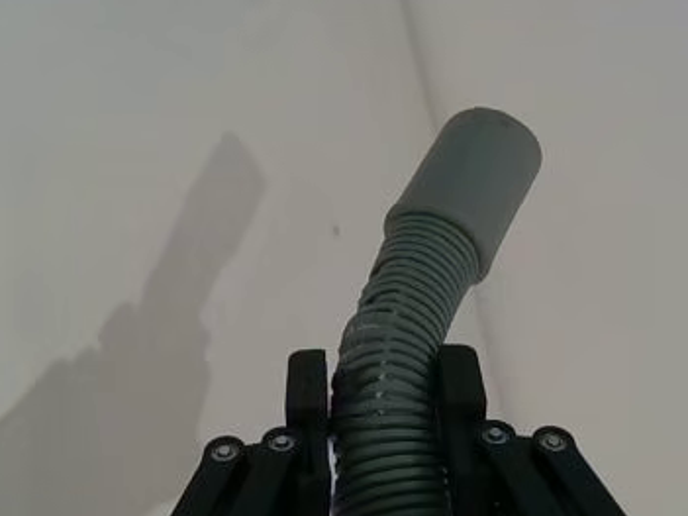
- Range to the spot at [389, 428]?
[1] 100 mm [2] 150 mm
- [2] 150 mm
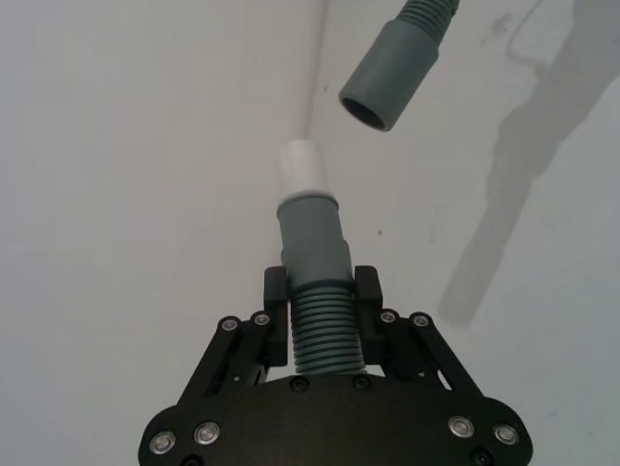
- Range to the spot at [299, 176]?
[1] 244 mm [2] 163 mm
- [2] 163 mm
